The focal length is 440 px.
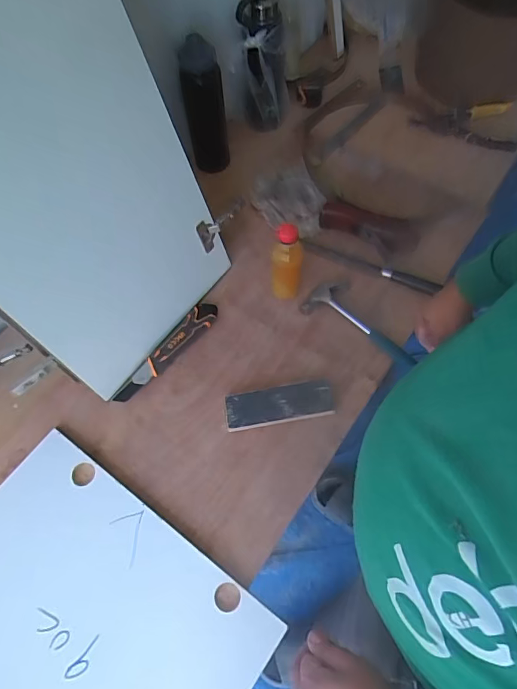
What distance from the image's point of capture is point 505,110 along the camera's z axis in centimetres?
101.8

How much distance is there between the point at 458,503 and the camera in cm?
24.3

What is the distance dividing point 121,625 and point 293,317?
21.50 inches

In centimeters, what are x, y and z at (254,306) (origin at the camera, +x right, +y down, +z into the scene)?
(-0.9, -7.3, 83.6)

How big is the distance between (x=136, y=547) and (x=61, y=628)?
135 millimetres

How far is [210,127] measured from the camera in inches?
37.78

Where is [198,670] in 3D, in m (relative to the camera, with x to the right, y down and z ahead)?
(-0.080, 0.434, 0.583)

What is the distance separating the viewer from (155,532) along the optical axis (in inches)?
25.42

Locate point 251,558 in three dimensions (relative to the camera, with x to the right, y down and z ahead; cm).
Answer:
(-1.1, 31.4, 64.4)

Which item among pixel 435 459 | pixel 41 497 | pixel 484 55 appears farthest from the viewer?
pixel 484 55

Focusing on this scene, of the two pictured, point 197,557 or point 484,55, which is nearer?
point 197,557

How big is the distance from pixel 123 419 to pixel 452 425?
597mm

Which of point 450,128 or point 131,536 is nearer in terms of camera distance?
point 131,536

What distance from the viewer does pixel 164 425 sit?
74.4cm

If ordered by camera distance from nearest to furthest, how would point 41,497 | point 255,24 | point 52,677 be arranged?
point 52,677 < point 41,497 < point 255,24

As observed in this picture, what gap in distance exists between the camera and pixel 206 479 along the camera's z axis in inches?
27.53

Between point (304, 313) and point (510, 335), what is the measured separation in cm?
56.4

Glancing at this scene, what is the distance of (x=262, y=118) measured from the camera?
1.030m

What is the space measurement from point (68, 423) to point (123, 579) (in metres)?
0.266

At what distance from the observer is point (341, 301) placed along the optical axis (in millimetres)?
811

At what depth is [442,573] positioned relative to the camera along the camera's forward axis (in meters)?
0.253

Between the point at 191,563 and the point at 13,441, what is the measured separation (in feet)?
1.199
